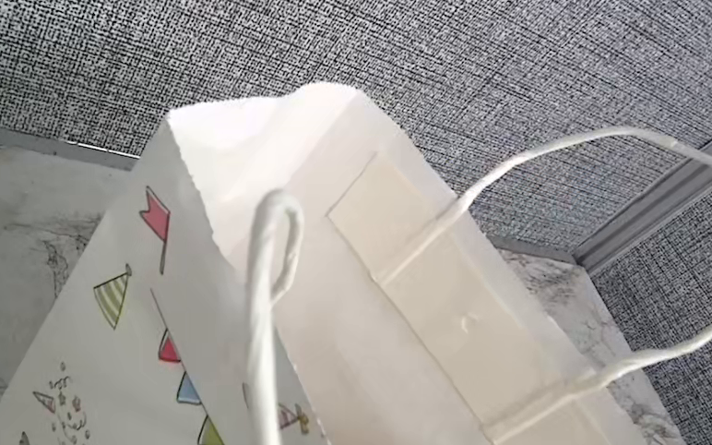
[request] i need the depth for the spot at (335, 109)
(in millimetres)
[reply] Roughly 248 mm.
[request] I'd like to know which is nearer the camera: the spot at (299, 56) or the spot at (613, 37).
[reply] The spot at (299, 56).
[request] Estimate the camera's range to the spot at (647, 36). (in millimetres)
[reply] Roughly 661 mm.
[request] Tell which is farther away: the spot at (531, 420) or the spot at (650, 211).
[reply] The spot at (650, 211).
